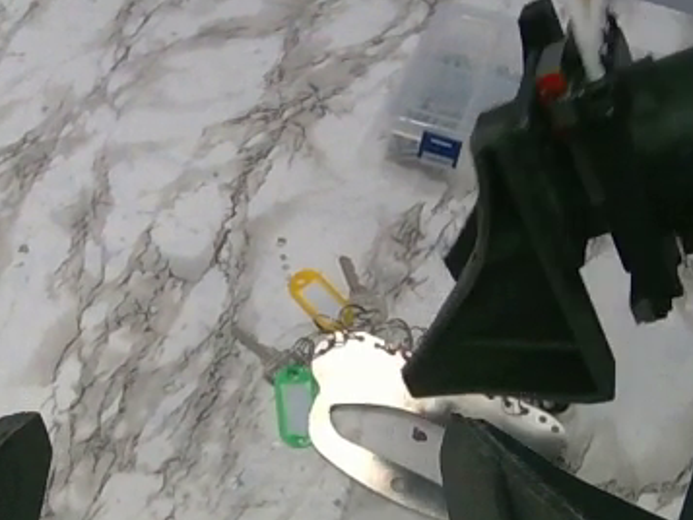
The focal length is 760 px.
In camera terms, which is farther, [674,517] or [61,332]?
[61,332]

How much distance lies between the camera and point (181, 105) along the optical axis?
0.567 metres

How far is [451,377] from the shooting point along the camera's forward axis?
0.282 m

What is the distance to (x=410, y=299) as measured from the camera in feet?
1.559

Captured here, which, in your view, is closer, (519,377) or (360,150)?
(519,377)

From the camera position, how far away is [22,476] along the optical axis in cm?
12.5

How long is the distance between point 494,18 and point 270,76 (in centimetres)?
18.5

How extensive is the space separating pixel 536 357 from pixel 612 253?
0.272m

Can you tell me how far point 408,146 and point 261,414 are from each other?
0.211 metres

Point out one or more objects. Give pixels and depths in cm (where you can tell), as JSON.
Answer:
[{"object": "keyring", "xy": [379, 447]}, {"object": "box", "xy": [451, 97], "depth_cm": 52.0}]

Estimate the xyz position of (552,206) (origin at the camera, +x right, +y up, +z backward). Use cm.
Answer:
(5.8, 1.5, -22.4)

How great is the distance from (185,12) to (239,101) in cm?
11.6

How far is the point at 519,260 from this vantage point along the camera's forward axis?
24.1 centimetres

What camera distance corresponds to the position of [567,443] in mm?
425

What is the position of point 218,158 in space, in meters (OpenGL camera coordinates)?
(-0.090, 0.071, -0.536)

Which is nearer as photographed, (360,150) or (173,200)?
(173,200)

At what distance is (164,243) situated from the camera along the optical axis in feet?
1.603

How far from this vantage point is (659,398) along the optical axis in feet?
1.464
